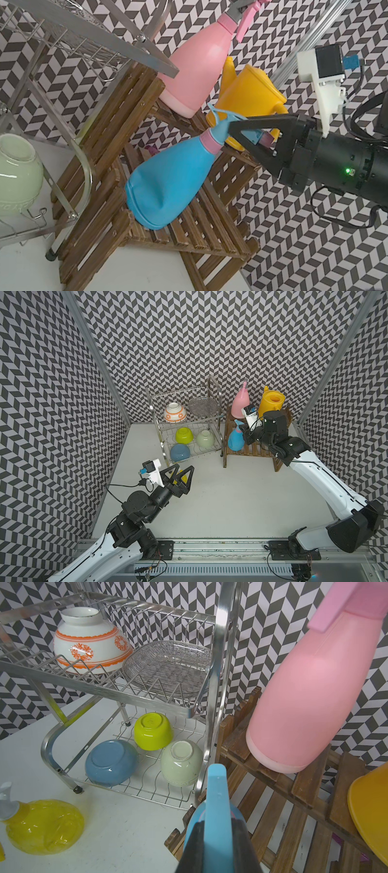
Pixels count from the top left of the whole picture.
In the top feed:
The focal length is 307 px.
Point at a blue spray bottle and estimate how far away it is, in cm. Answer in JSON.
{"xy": [169, 183], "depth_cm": 38.7}
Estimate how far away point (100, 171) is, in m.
0.42
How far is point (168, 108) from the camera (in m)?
0.44
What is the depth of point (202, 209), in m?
0.55
